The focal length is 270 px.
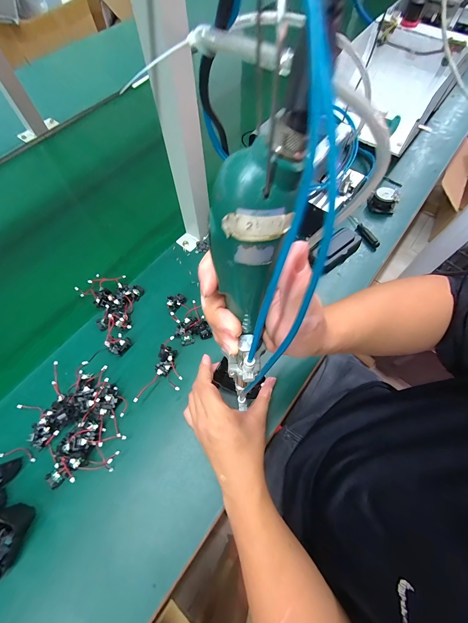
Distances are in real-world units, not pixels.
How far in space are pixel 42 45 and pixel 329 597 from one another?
177.2 cm

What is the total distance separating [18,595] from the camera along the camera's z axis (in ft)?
1.031

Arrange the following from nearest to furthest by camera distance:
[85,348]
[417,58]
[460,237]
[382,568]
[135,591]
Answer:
[382,568] < [135,591] < [85,348] < [460,237] < [417,58]

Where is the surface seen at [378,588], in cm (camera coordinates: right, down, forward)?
(14.0, 26.7, 25.9)

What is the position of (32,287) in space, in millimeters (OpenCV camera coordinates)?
(-361, -44, 480)

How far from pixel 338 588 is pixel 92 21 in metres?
1.902

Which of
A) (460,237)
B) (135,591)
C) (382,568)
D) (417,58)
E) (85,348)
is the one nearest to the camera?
(382,568)

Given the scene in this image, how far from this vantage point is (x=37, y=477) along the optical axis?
363mm

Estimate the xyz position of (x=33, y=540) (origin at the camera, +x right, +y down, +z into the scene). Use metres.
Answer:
(-0.252, 0.288, 0.336)

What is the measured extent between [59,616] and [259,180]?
49.6 cm

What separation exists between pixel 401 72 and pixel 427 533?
2.974 ft

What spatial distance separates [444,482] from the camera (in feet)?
0.846

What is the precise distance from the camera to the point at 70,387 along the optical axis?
412 mm

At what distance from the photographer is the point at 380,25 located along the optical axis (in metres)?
0.607

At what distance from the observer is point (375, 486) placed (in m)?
0.320

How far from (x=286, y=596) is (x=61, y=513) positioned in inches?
11.40

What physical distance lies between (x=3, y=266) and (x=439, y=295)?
0.682m

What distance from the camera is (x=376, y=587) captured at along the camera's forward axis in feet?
0.855

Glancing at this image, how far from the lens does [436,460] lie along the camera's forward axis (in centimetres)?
27.4

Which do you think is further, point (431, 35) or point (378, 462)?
point (431, 35)

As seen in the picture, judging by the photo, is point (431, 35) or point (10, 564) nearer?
point (10, 564)

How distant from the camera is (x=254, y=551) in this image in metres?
0.291

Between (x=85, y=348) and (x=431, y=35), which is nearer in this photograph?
(x=85, y=348)
